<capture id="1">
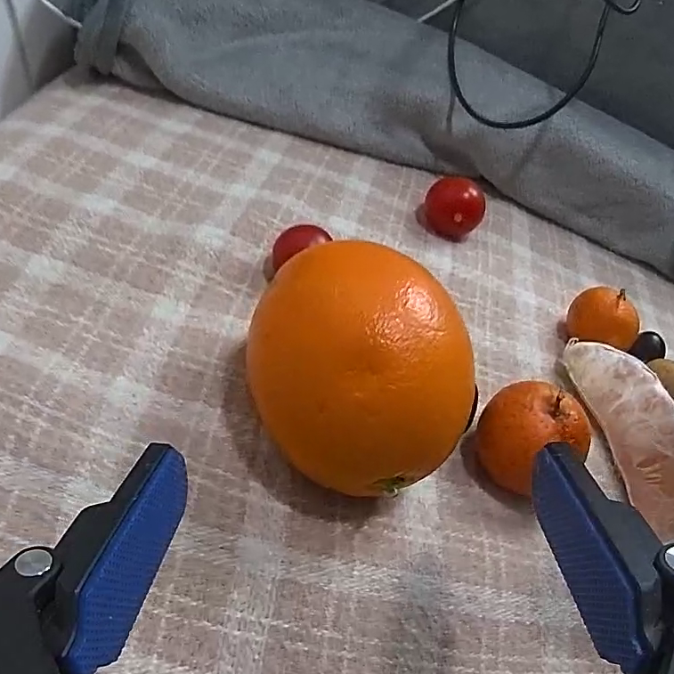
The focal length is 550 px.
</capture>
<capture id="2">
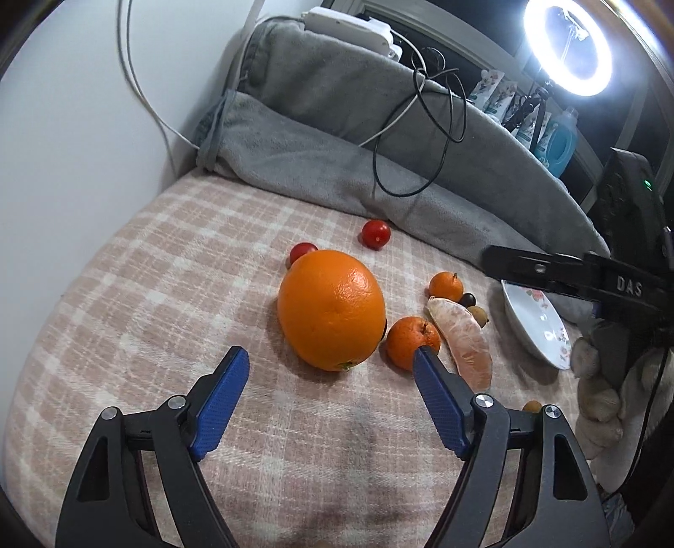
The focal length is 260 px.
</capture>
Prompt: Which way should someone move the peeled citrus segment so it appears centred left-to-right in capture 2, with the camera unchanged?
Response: left

